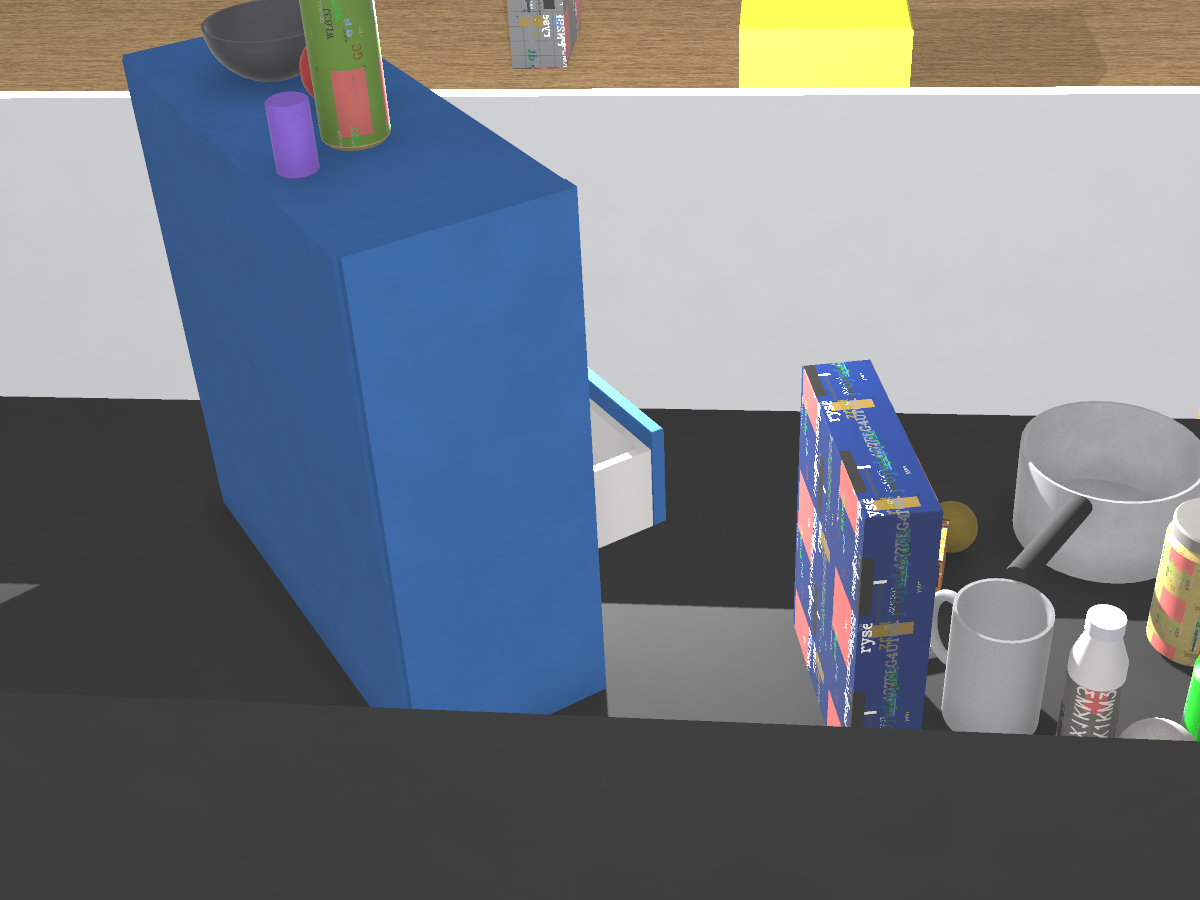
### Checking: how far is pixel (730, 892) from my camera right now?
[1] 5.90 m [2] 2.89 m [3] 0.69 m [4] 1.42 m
[3] 0.69 m

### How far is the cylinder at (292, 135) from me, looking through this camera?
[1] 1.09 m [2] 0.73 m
[1] 1.09 m

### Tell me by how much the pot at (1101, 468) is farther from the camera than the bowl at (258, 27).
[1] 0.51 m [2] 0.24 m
[2] 0.24 m

